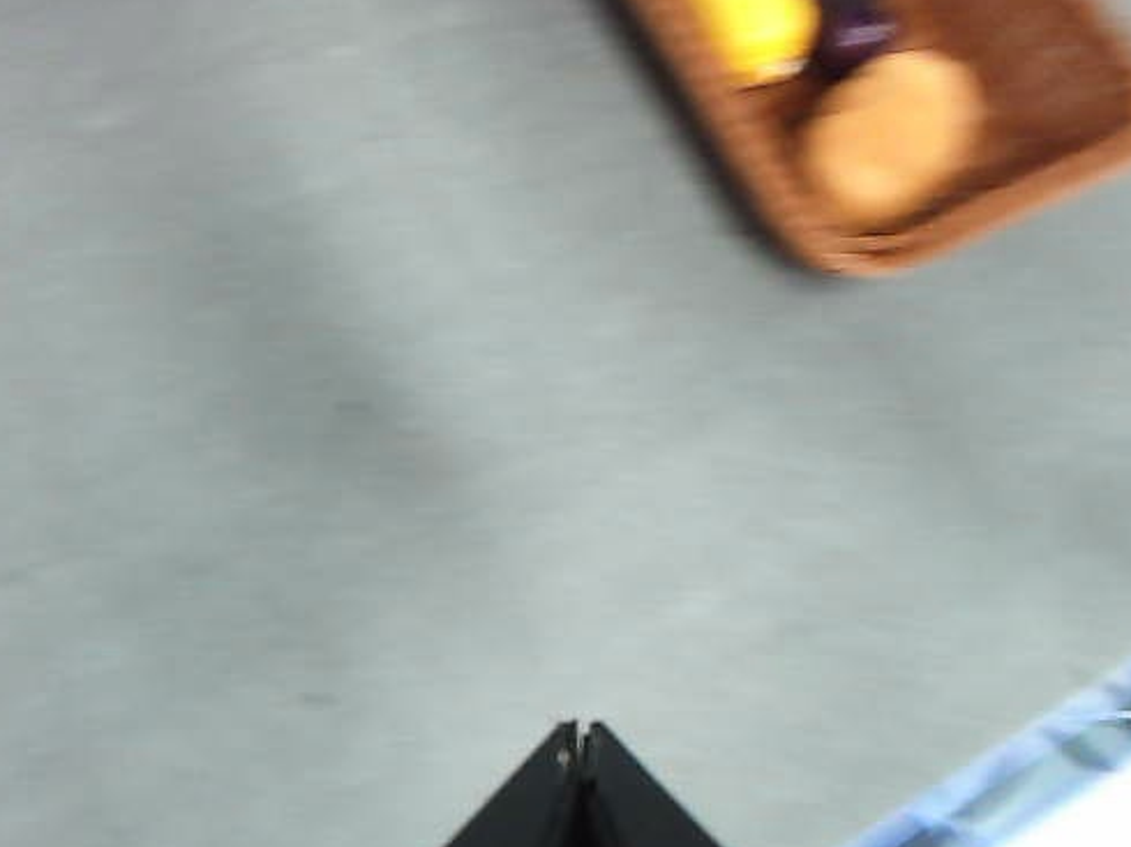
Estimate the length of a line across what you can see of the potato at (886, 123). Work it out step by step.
Real size ≈ 6.5 cm
Edges: (845, 82), (944, 181)
Size in pixels = √((944 − 845)² + (181 − 82)²) = 140 px
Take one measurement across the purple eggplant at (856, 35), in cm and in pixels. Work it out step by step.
Real size ≈ 3.4 cm
Edges: (820, 35), (894, 35)
Size in pixels = 894 − 820 = 74 px
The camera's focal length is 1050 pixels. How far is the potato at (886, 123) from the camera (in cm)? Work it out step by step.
Distance from the camera = focal length × real size ÷ size in pixels = 1050 × 6.5 ÷ 140 = 48.8 cm
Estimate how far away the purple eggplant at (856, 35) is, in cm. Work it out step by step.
Distance from the camera = focal length × real size ÷ size in pixels = 1050 × 3.4 ÷ 74 = 48.2 cm
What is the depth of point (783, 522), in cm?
44.9
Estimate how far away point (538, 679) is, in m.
0.418
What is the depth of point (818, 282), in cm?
48.4
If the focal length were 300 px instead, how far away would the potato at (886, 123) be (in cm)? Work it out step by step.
Distance from the camera = focal length × real size ÷ size in pixels = 300 × 6.5 ÷ 140 = 13.9 cm
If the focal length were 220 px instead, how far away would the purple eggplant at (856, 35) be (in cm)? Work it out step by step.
Distance from the camera = focal length × real size ÷ size in pixels = 220 × 3.4 ÷ 74 = 10.1 cm
